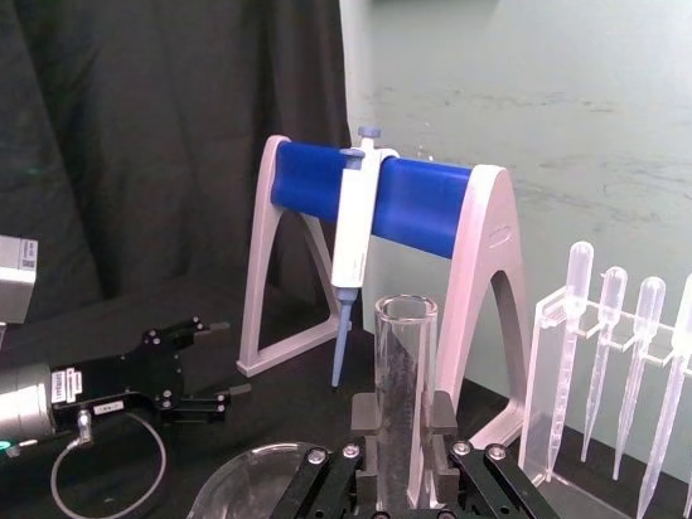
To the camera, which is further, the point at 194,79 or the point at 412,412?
the point at 194,79

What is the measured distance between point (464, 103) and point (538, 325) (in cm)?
53.9

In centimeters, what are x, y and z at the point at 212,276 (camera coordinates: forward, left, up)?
(87.0, 23.1, -2.9)

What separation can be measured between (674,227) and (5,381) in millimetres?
731

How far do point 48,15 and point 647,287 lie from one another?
761 mm

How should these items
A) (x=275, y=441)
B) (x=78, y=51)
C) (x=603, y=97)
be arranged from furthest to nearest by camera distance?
(x=78, y=51) > (x=603, y=97) > (x=275, y=441)

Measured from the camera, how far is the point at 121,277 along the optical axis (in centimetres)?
83.1

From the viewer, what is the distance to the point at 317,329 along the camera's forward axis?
2.306ft

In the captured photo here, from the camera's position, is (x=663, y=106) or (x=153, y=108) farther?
(x=153, y=108)

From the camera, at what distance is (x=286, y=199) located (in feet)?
1.769

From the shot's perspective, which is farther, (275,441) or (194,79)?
(194,79)

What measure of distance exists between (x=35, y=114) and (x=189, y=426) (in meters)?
0.463

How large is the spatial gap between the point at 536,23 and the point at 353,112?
39.1 cm

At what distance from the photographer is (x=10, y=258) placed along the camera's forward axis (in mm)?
305

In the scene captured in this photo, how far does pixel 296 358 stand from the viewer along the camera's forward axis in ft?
2.116

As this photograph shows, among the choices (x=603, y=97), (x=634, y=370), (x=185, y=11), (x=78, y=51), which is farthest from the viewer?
(x=185, y=11)

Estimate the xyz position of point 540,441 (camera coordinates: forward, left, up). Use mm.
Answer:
(394, -156, -147)

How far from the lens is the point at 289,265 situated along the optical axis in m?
1.022

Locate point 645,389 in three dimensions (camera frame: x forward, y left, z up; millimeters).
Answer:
(727, -451, -196)

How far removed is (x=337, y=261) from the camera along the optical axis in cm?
43.6

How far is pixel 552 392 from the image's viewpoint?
1.205ft

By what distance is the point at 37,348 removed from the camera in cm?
68.3

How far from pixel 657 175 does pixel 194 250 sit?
28.55 inches
